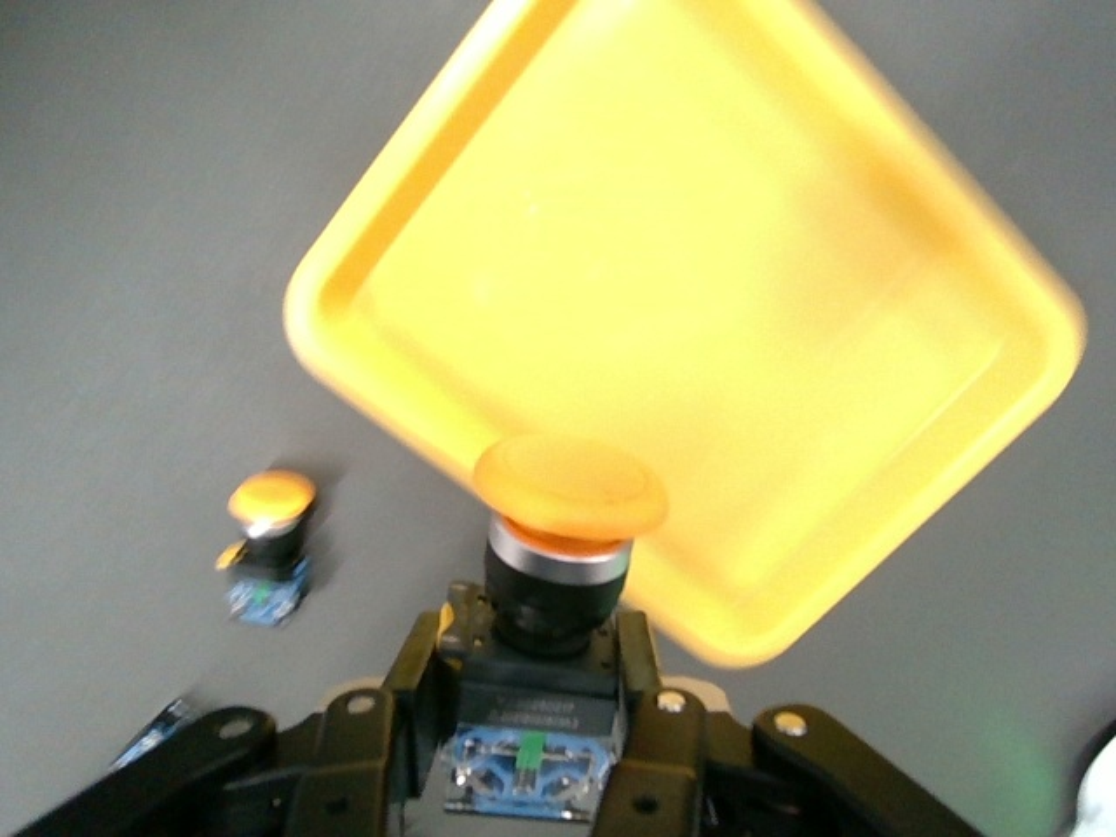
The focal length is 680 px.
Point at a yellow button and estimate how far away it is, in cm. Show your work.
Position in the image: (564, 487)
Opposite edges: (475, 472), (666, 503)
Apparent span = √((666 − 475)² + (503 − 472)²) = 193 px
Actual span ≈ 3.9 cm
Distance = focal length × actual span / apparent span = 680 × 3.9 / 193 = 13.7 cm
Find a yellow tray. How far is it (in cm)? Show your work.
Position in the image: (656, 227)
Opposite edges: (428, 92), (959, 485)
Apparent span = √((959 − 428)² + (485 − 92)²) = 661 px
Actual span ≈ 33.2 cm
Distance = focal length × actual span / apparent span = 680 × 33.2 / 661 = 34.2 cm
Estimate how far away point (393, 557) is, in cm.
39.7
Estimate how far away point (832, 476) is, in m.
0.388
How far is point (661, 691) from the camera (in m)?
0.121
